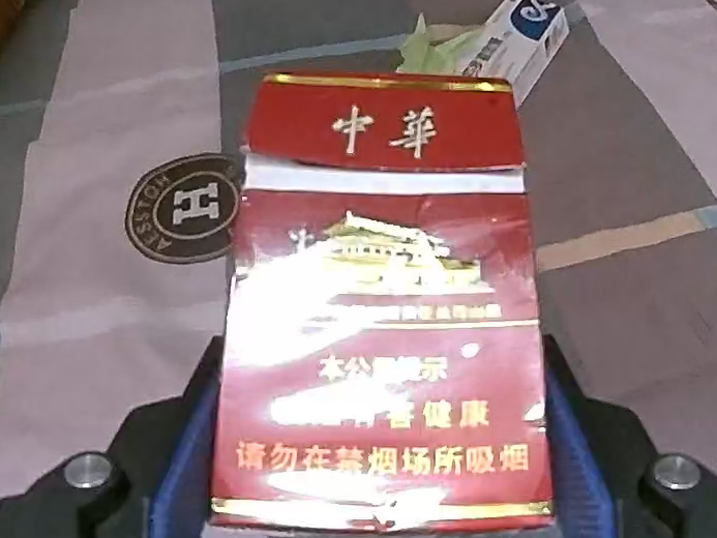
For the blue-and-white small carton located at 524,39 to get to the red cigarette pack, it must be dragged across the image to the left.
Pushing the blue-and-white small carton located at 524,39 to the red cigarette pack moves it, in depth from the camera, closer
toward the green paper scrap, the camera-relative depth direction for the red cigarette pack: farther
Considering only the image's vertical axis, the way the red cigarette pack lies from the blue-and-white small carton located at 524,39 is down.
